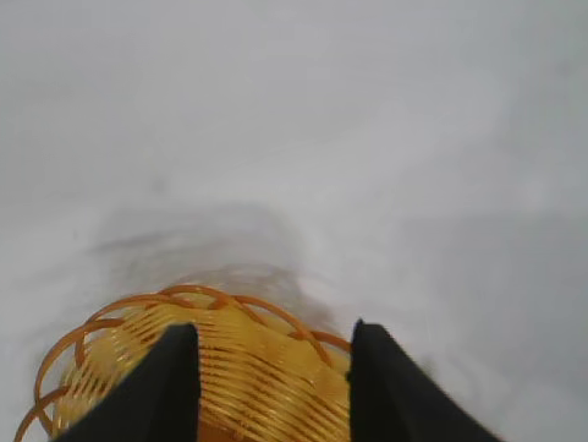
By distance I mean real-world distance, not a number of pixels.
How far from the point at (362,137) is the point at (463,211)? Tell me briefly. Around 5.4 centimeters, point to point.
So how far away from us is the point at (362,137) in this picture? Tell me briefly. 28.2 centimeters from the camera.
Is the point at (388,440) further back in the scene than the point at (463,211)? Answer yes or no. no
